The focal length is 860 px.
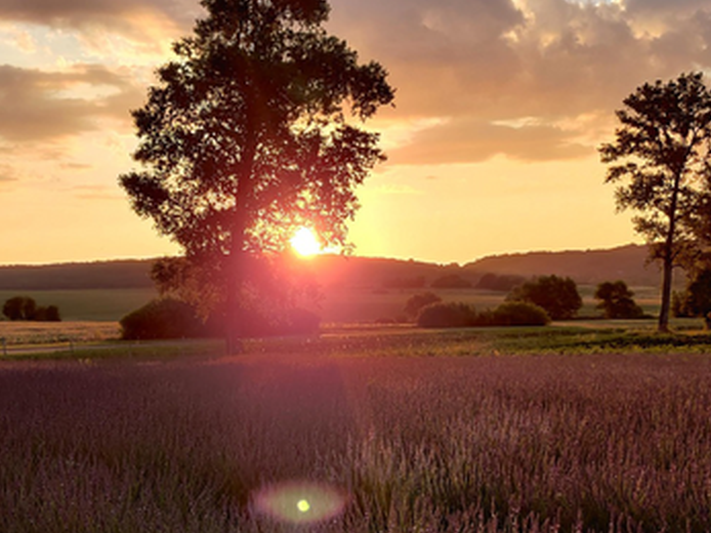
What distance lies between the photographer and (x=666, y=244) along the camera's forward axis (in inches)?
1483

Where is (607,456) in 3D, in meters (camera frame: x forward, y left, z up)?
(4.70, -1.33, -1.00)

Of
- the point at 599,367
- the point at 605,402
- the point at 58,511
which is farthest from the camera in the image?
the point at 599,367

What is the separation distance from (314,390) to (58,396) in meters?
2.48

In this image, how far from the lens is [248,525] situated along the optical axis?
363cm

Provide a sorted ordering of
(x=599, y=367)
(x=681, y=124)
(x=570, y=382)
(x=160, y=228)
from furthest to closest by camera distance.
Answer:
(x=681, y=124) → (x=160, y=228) → (x=599, y=367) → (x=570, y=382)

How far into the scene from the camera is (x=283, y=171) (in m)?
23.9

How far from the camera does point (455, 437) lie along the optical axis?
5.54 m

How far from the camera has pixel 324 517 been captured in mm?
3547

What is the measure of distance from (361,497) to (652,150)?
3559cm

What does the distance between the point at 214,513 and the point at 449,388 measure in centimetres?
507

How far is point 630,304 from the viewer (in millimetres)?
72930

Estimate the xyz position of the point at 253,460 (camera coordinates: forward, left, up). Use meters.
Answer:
(5.06, 0.61, -1.14)

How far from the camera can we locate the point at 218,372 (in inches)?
451

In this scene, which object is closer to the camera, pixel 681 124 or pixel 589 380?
pixel 589 380

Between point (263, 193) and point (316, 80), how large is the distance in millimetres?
3465

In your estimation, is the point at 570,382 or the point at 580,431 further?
the point at 570,382

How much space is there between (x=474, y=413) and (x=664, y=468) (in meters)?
2.29

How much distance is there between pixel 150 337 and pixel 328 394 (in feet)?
144

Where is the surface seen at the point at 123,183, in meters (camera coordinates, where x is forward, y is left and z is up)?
(23.82, 6.50, 2.33)

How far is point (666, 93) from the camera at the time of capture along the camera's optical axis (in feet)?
122

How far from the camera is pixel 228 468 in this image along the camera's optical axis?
4975mm
